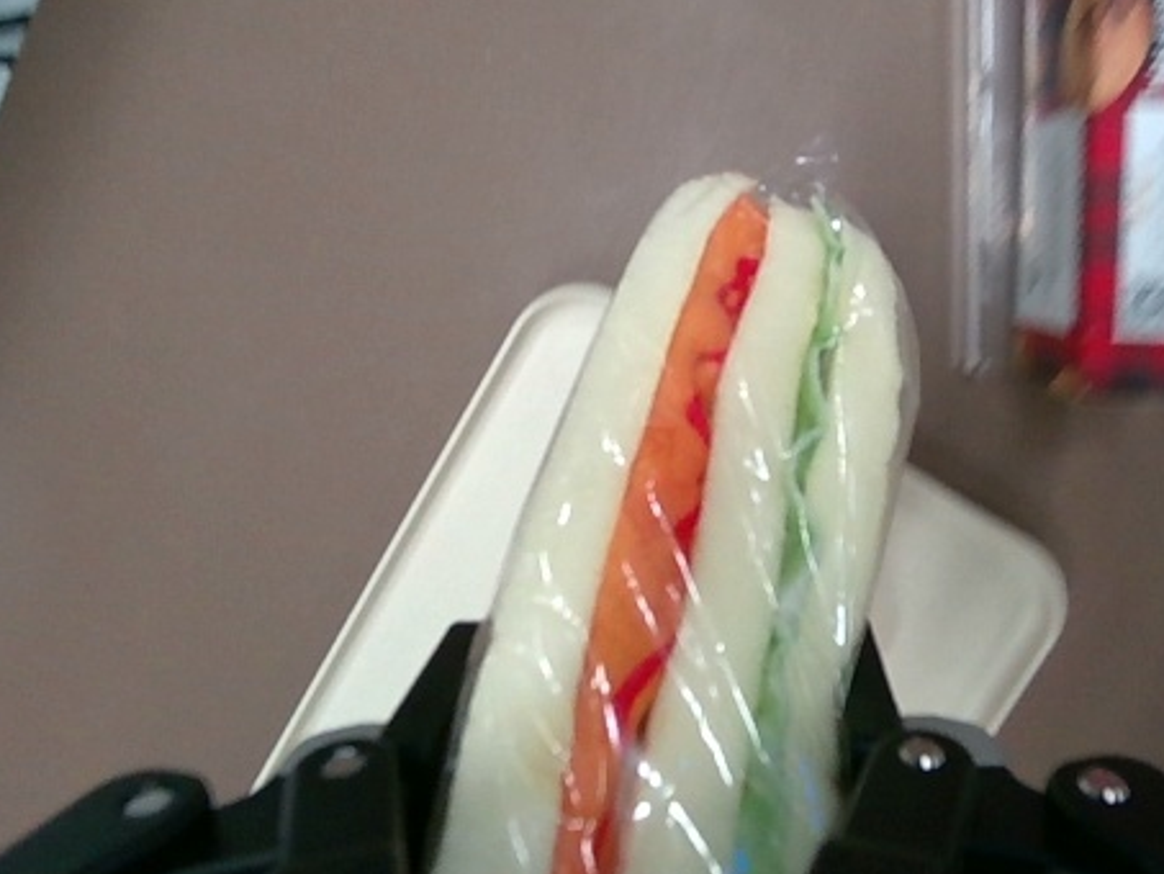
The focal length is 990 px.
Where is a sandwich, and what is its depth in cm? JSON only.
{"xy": [646, 751], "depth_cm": 11.8}
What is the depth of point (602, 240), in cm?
43.2
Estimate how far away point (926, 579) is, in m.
0.427
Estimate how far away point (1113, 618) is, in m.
0.425
